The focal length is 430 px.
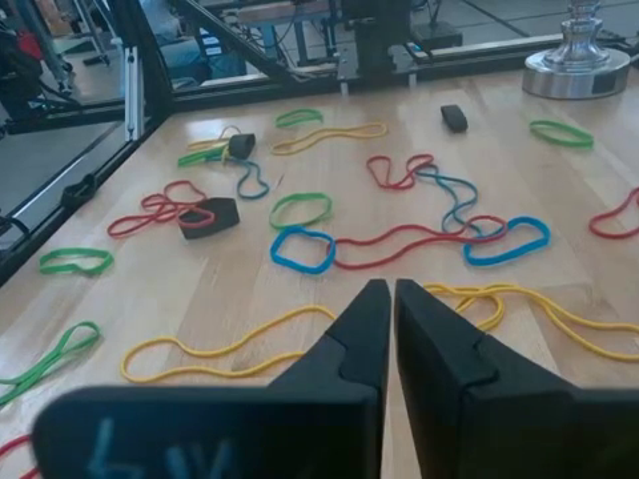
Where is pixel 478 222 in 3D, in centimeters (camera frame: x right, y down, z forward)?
(13.0, -1.4, 34.6)

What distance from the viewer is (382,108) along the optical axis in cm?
59.8

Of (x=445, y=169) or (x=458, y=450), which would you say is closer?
(x=458, y=450)

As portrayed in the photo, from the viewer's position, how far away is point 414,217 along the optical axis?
36.9cm

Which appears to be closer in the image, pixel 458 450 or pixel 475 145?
pixel 458 450

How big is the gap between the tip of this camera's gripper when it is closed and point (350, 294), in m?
0.197

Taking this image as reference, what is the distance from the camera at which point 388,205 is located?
1.280 ft

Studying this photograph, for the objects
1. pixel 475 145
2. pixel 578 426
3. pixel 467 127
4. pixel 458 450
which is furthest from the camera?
pixel 467 127

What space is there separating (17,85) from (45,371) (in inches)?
25.61

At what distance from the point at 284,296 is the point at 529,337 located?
164 millimetres

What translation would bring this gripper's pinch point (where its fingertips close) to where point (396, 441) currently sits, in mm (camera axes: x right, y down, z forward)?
(20, 82, 104)

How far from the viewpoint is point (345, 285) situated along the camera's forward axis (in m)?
0.313

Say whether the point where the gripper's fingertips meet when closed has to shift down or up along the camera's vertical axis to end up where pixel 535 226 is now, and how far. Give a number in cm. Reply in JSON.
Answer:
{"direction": "up", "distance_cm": 2.8}

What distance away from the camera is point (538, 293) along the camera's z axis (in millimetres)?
271

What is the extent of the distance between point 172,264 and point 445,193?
0.810 ft

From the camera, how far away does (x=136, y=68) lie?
0.676 m

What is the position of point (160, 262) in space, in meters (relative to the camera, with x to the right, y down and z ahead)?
(-0.134, 0.020, 0.377)

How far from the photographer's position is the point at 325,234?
362mm

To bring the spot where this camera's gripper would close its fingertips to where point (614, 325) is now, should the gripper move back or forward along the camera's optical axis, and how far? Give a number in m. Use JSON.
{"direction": "forward", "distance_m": 0.133}

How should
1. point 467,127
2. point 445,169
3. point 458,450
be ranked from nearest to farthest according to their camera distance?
point 458,450, point 445,169, point 467,127

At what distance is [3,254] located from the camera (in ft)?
1.355

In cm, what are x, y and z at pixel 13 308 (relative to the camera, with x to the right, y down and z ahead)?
(-24.2, 5.4, 35.9)

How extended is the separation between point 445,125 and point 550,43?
0.312 meters

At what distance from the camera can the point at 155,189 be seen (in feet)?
1.645

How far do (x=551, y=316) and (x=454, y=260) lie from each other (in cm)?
7.9

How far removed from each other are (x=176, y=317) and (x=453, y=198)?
0.817 feet
